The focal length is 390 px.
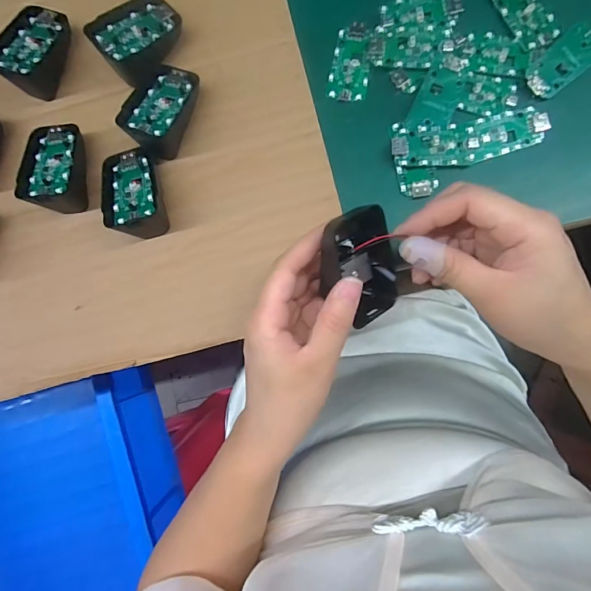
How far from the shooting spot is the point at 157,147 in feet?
1.050

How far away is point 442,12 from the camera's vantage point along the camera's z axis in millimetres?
319

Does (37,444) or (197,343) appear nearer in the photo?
(197,343)

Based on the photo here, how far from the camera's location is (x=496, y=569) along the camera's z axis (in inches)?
7.89

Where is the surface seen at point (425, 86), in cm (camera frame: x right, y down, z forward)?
(10.1, -16.4, 31.3)

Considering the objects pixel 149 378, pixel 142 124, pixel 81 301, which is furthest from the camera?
pixel 149 378

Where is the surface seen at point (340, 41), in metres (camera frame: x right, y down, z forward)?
(0.037, -0.209, 0.326)

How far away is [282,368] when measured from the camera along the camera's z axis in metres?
0.219

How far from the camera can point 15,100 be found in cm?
33.3

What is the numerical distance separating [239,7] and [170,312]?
26.2 cm

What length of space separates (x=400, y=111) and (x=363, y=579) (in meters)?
0.320

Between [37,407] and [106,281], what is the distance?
0.417m

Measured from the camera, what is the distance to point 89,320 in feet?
1.061

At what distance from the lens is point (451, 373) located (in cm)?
39.5

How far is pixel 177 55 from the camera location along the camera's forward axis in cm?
32.6

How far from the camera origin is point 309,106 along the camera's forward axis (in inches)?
12.73

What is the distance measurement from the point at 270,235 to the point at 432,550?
0.237 m

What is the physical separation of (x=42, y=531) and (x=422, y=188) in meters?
0.746

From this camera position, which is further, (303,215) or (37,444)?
(37,444)

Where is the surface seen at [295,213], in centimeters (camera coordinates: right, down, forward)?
(0.0, -6.7, 32.2)

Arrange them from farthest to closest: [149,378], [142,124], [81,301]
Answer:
[149,378] > [81,301] > [142,124]

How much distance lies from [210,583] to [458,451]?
196mm

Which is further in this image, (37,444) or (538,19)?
(37,444)
